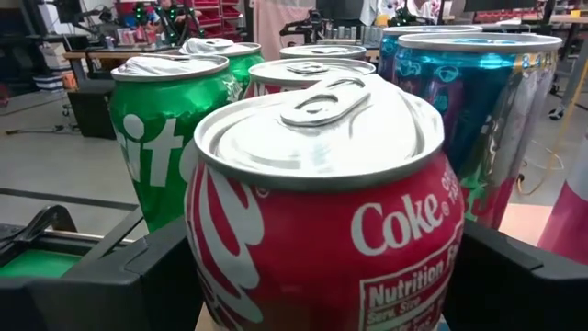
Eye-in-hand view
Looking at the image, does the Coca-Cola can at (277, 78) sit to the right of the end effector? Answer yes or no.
no

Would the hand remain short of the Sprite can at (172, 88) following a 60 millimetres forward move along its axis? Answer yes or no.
no

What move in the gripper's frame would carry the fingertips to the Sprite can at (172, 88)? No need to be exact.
left by 61 millimetres, up by 41 millimetres and forward by 31 millimetres

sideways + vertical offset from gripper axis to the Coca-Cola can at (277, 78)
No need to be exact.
left by 16 millimetres and up by 46 millimetres

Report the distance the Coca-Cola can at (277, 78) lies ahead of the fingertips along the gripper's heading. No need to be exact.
18 millimetres

